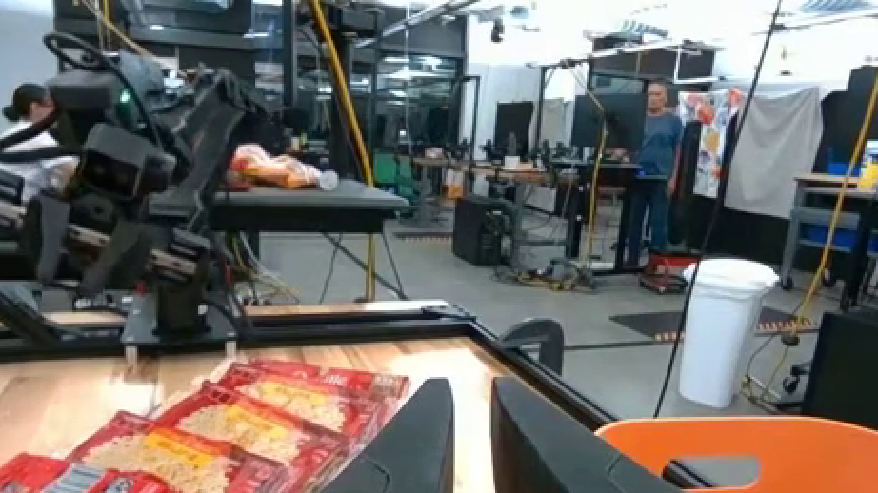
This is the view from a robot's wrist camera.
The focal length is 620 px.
Relative to where the hand is now, is the orange tub seen at column 823, row 473 left or right? right
Which direction, up or down in its own view, must the hand go to point right at the orange tub seen at column 823, row 473? down
The orange tub seen at column 823, row 473: how far in front of the fingers, along the direction the hand points? Round it. 8 inches
